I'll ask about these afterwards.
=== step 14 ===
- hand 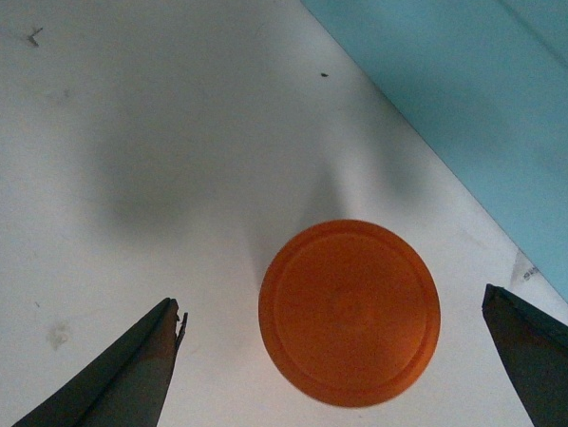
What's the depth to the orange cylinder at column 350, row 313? The camera is 89 millimeters from the orange cylinder at column 350, row 313.
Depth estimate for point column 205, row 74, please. The depth is 195 millimeters.
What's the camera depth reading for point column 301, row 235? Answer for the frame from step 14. Its depth is about 94 millimeters.
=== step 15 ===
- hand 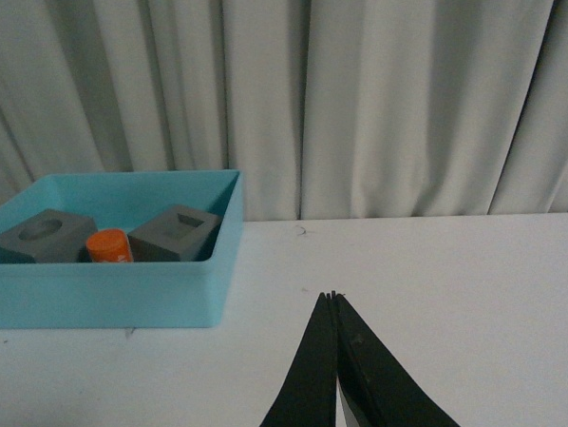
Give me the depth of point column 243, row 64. The depth is 499 millimeters.
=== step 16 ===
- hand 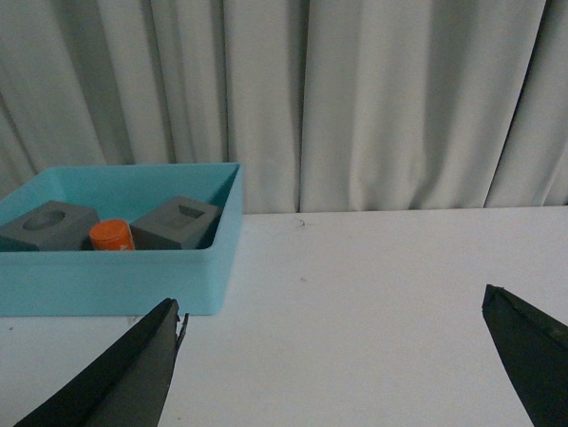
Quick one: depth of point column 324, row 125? Roughly 559 millimeters.
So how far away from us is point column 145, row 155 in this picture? Approximately 595 millimeters.
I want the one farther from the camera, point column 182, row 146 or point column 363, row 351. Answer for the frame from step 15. Looks like point column 182, row 146.
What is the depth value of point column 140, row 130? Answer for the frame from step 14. It's 185 millimeters away.
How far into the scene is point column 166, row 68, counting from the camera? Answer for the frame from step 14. Maybe 195 millimeters.
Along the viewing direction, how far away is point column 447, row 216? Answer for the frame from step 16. It's 632 millimeters away.
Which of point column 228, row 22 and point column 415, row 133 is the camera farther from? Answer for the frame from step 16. Point column 415, row 133 is the farther one.
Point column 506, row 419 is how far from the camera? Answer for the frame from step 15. Roughly 338 millimeters from the viewpoint.
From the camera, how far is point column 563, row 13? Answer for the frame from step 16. 467 millimeters or so.
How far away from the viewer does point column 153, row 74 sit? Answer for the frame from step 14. Point column 153, row 74 sits about 193 millimeters away.
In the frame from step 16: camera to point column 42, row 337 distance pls Estimated at 431 millimeters.
